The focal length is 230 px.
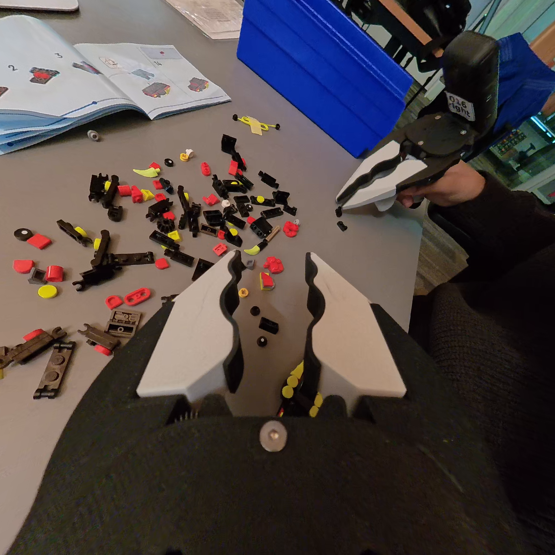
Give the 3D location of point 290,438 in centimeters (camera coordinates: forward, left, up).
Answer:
(5.1, -0.3, -3.5)

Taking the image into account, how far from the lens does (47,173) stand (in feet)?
0.558

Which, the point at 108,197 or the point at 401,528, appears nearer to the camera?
the point at 401,528

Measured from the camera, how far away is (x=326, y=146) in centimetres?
39.1

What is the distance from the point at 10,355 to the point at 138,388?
0.354 feet

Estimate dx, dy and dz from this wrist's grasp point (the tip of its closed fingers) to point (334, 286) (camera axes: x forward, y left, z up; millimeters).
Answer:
(-48, -25, -18)

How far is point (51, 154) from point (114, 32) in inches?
8.67

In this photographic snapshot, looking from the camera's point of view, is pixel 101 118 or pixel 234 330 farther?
pixel 101 118

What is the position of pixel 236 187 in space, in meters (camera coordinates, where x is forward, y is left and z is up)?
(0.241, 0.043, 0.094)

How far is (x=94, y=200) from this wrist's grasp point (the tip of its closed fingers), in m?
0.147

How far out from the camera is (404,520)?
0.130 ft

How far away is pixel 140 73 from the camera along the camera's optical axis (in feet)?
0.849

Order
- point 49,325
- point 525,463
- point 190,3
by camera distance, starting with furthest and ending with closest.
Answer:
point 190,3 → point 525,463 → point 49,325

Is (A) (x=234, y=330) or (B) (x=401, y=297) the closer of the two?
(A) (x=234, y=330)

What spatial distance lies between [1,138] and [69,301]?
12.8cm

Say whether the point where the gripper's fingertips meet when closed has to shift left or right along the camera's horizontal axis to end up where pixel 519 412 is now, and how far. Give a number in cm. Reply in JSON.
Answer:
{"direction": "right", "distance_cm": 18.5}

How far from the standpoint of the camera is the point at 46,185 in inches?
6.56

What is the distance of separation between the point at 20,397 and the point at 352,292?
0.170 metres

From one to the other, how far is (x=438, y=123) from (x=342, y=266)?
0.699 feet

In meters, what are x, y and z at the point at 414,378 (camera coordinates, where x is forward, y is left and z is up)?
(0.066, -0.039, -0.029)

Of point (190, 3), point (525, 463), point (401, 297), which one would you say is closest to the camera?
point (525, 463)

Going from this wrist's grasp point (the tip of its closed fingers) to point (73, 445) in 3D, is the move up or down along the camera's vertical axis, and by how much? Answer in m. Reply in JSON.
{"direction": "down", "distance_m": 0.052}

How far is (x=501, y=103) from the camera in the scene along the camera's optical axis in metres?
1.720

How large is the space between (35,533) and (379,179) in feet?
1.131

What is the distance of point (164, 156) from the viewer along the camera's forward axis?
0.745 feet

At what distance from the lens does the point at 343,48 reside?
0.320 m

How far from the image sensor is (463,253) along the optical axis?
229.4 centimetres
